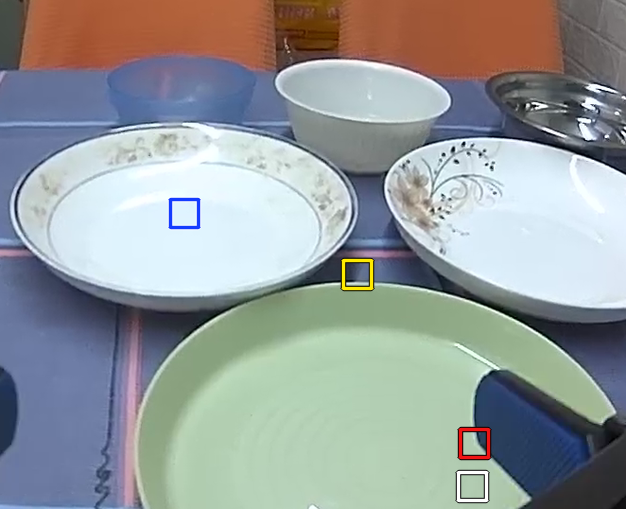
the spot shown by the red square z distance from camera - 26.5 cm
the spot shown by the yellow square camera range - 35.7 cm
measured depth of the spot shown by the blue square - 38.4 cm
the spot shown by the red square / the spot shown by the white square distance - 2.1 cm
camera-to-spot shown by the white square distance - 24.7 cm
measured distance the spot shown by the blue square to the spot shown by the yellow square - 10.2 cm
